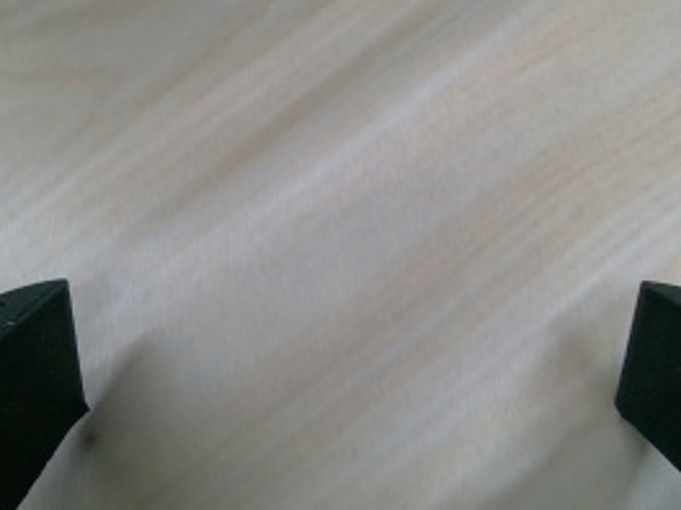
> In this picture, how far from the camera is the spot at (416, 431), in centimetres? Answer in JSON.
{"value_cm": 14.2}
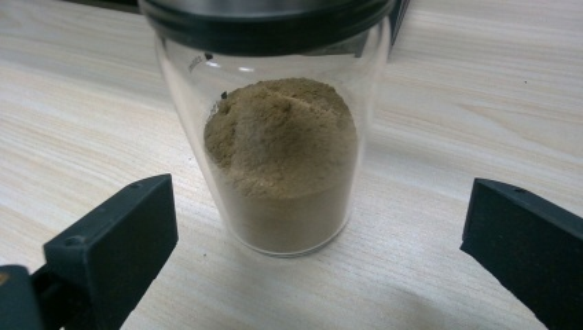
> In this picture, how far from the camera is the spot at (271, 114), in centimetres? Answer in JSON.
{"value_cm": 8.6}
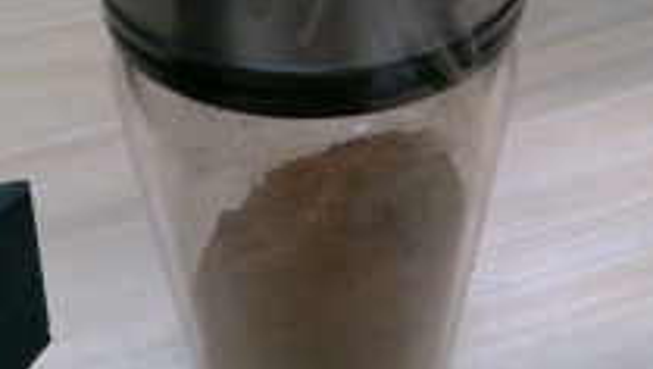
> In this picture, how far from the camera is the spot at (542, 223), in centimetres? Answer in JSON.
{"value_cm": 20.0}
